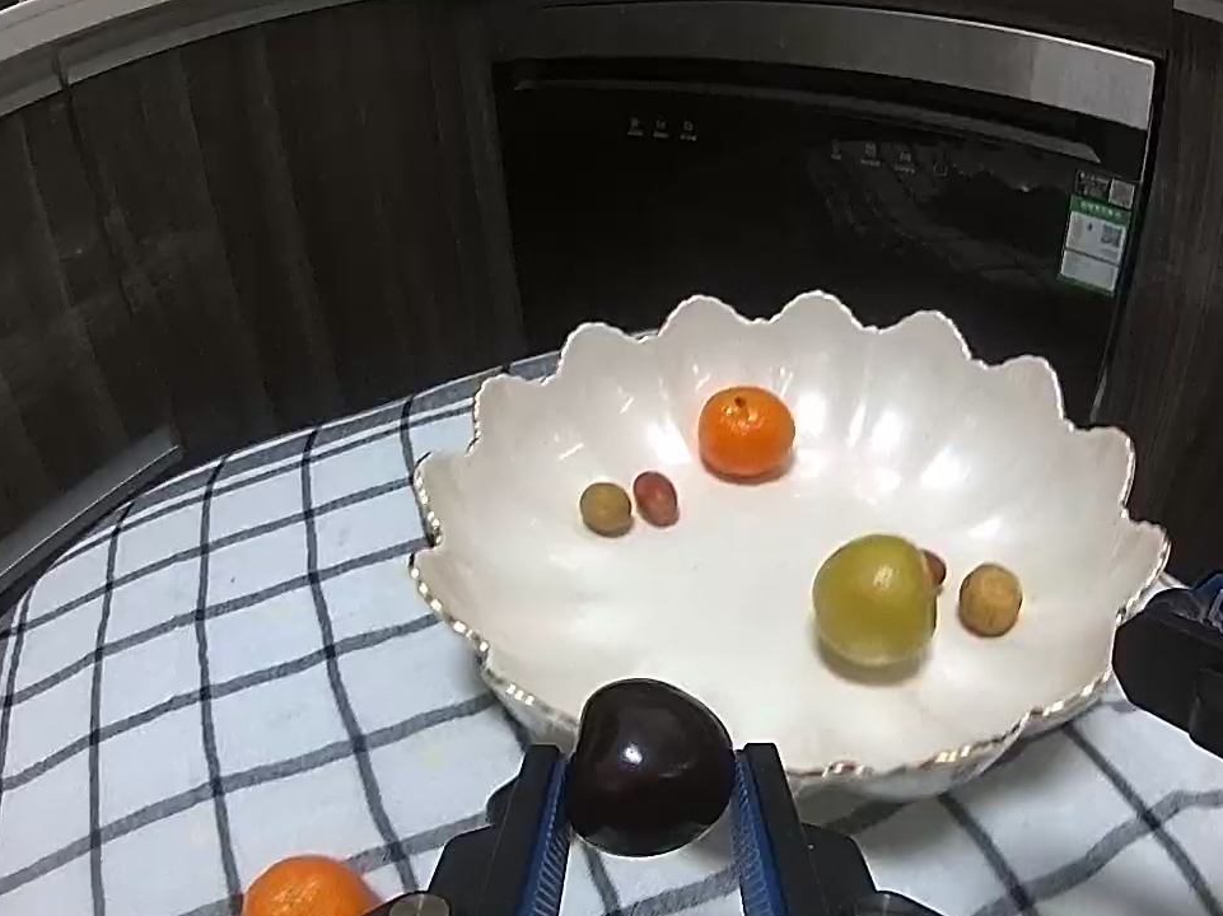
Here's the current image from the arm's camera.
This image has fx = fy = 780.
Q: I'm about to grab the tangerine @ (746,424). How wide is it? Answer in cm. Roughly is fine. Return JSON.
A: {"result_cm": 5}
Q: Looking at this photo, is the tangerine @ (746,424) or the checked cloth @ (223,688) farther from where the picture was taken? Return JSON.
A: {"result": "tangerine"}
